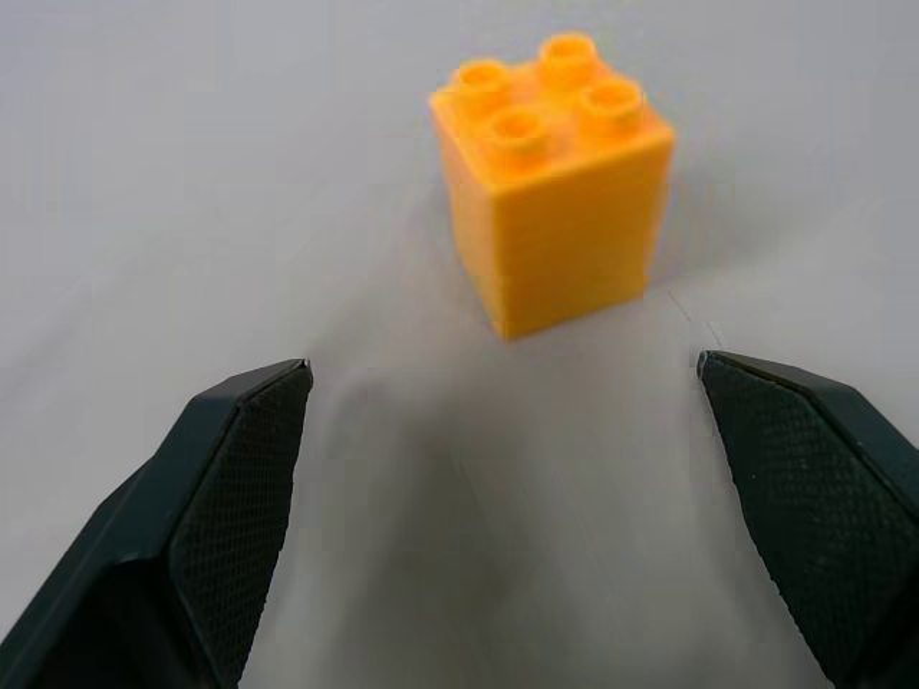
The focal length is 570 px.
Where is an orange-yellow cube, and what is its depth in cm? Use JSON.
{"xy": [556, 150], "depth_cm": 9.2}
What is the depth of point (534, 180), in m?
0.090
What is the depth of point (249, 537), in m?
0.069
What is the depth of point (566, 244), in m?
0.102
